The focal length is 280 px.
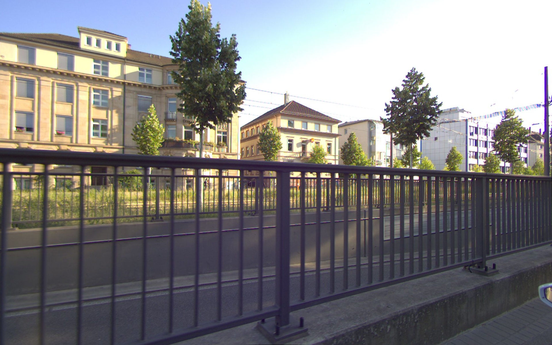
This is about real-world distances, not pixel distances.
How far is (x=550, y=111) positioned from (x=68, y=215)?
29.9 m

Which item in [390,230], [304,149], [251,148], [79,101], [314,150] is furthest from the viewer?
[251,148]

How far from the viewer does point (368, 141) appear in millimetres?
58557

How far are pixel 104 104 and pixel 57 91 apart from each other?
484cm

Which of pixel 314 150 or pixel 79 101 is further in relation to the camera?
pixel 314 150

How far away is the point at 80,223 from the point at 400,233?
32.3ft

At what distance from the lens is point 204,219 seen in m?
6.67

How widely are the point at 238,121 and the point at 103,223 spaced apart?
1573 inches

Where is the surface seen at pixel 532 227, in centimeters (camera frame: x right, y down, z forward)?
(335, 67, 373)

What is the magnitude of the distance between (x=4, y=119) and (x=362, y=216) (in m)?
39.7

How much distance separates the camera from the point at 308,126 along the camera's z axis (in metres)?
51.0

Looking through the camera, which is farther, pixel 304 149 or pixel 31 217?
pixel 304 149

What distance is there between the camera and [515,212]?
3.49m

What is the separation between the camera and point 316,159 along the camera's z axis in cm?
4398

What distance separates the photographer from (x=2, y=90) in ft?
101

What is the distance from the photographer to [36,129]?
32276 millimetres

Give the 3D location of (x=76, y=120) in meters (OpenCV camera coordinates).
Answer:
(-24.29, -6.20, 34.04)

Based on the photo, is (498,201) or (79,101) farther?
(79,101)

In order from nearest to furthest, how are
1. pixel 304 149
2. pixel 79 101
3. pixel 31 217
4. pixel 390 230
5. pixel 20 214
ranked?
pixel 20 214
pixel 31 217
pixel 390 230
pixel 79 101
pixel 304 149

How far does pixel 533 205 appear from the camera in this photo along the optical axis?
380 cm

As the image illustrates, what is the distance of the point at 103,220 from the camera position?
634cm

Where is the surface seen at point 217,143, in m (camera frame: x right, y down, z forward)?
(-9.17, -4.58, 42.86)

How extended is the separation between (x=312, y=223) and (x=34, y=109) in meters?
38.2
